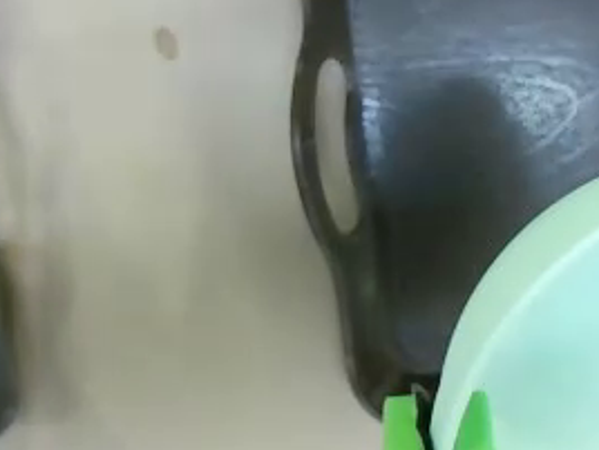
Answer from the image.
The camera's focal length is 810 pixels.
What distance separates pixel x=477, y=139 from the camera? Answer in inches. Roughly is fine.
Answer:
16 inches.
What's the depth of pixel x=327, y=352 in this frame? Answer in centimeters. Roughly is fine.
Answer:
43 centimeters.
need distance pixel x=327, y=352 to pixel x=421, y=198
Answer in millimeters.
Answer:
96 millimeters.
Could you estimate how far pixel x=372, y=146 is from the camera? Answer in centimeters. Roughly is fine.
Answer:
40 centimeters.
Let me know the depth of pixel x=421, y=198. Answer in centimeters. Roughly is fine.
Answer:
40 centimeters.
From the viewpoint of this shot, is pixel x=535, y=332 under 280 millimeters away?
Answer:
Yes.
